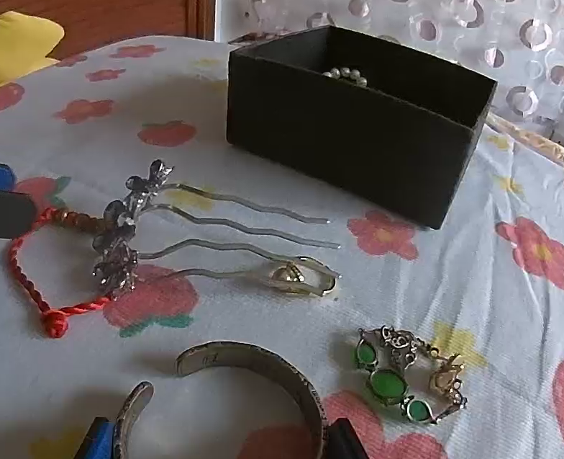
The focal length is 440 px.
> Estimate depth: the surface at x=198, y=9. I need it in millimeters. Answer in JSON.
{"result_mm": 1258}
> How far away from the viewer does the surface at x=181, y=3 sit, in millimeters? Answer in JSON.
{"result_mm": 1175}
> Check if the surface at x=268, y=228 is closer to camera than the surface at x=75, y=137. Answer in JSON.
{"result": true}
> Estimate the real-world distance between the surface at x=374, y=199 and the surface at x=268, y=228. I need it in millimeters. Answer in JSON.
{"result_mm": 59}
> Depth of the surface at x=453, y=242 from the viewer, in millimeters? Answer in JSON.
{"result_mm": 208}
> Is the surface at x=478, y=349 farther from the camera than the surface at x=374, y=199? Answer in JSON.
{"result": false}
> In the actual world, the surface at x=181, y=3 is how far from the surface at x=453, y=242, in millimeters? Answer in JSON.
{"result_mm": 1237}
